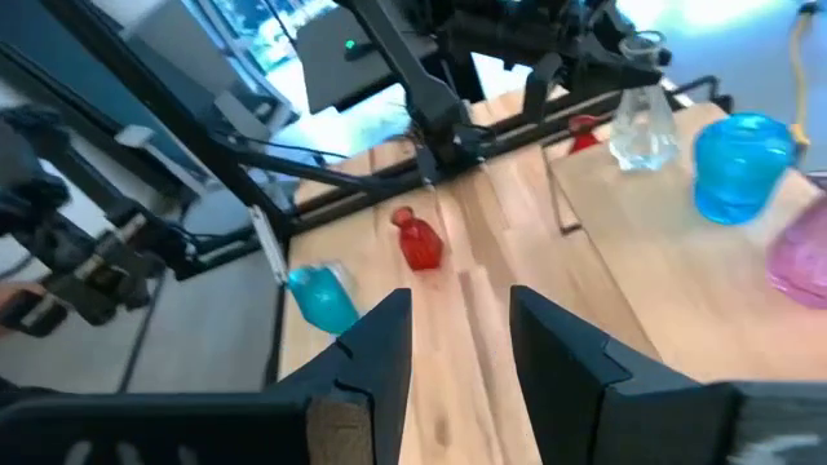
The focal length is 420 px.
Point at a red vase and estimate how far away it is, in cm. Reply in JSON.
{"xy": [420, 243], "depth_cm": 65.2}
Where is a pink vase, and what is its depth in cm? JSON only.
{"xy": [796, 260], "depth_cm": 31.8}
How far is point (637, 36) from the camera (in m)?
0.38
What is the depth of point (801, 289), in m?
0.32
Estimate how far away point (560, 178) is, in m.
0.50
